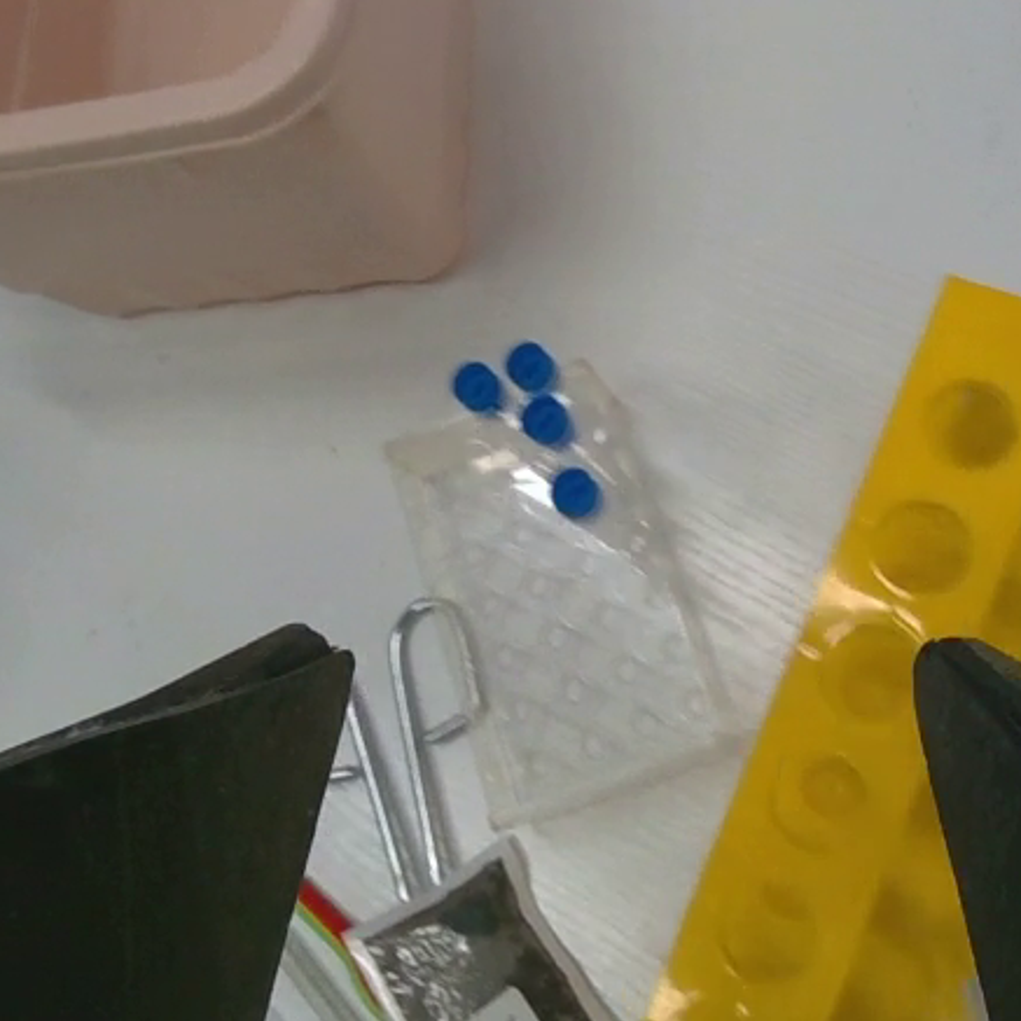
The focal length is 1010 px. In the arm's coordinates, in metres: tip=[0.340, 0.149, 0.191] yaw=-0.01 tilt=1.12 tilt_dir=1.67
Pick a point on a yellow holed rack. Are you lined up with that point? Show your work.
Yellow holed rack: at (818, 975)
Going straight down, the gripper lands at: (753, 712)
Error right in the picture ~ 0.023 m
Error up in the picture ~ -0.062 m
Picture right, in the arm's axes = (cos(yaw), sin(yaw)) = (cos(-0.01), sin(-0.01)) = (1.000, -0.010)
Picture up, in the arm's axes = (-sin(yaw), cos(yaw)) = (0.010, 1.000)
Move = error right * picture right + error up * picture up = 0.023 * (1.000, -0.010) + (-0.062) * (0.010, 1.000) = (0.022, -0.062) m
New position = tip + move = (0.340, 0.149) + (0.022, -0.062) = (0.362, 0.087) m
Length of the move = sqrt(0.022**2 + (-0.062)**2) = 0.066 m
Lined up (within 0.02 m)? 0.066 >= 0.02, so no
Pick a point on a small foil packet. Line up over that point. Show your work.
Small foil packet: at (487, 996)
Going straight down, the gripper lands at: (753, 712)
Error right in the picture ~ -0.082 m
Error up in the picture ~ -0.088 m
Picture right, in the arm's axes = (cos(yaw), sin(yaw)) = (cos(-0.01), sin(-0.01)) = (1.000, -0.010)
Picture up, in the arm's axes = (-sin(yaw), cos(yaw)) = (0.010, 1.000)
Move = error right * picture right + error up * picture up = -0.082 * (1.000, -0.010) + (-0.088) * (0.010, 1.000) = (-0.083, -0.087) m
New position = tip + move = (0.340, 0.149) + (-0.083, -0.087) = (0.257, 0.062) m
Length of the move = sqrt((-0.083)**2 + (-0.087)**2) = 0.120 m
Already lined up (within 0.02 m)? 0.120 >= 0.02, so no
